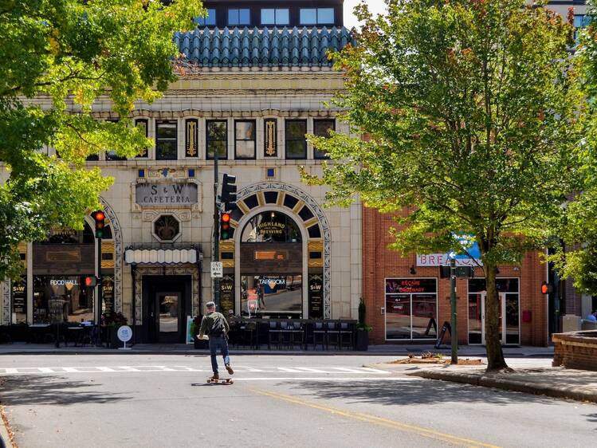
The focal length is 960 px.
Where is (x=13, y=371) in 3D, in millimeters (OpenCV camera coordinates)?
(-7036, 3656, 23622)

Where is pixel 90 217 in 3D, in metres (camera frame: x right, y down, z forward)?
(-8.41, -0.27, 38.62)

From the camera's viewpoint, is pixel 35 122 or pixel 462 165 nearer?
pixel 35 122

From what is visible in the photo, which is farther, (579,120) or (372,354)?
(372,354)

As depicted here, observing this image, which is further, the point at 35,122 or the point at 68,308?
the point at 68,308

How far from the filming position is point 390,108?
2177 cm

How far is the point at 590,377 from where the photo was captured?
64.7 feet

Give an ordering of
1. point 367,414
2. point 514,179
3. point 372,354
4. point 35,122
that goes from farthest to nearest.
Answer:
point 372,354
point 514,179
point 35,122
point 367,414

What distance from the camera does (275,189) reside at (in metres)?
38.7

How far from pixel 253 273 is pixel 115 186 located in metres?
6.56

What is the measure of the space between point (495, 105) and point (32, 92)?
414 inches

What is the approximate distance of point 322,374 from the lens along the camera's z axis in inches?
922

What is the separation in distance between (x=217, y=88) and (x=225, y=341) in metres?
21.0

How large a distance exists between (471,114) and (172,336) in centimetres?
2138

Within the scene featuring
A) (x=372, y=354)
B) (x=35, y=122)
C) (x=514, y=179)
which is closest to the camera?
(x=35, y=122)

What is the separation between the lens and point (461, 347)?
38.0 meters

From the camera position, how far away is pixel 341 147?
22.3m

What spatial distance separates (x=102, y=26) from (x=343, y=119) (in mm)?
6679

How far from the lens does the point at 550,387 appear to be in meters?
17.5

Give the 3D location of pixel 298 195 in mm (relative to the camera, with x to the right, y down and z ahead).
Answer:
(0, -1147, 38719)

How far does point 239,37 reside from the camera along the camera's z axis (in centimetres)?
4006

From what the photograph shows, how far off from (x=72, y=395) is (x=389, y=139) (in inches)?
336

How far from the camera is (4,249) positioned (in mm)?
14553
